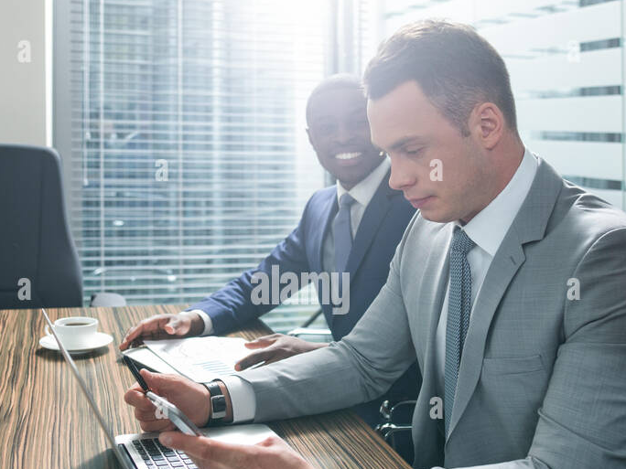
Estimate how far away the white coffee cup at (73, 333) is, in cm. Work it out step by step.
Endpoints: (54, 330), (97, 330)
Actual span ~ 10.7 cm
Span in the image = 97 - 54 = 43 px
Focal length ~ 840 px
Distance from the camera = focal length * actual span / span in the image = 840 * 10.7 / 43 = 209.0 cm
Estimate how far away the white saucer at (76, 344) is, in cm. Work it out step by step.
Endpoints: (38, 344), (114, 341)
Actual span ~ 19.0 cm
Span in the image = sqrt((114 - 38)**2 + (344 - 341)**2) = 76 px
Distance from the camera = focal length * actual span / span in the image = 840 * 19.0 / 76 = 210.0 cm
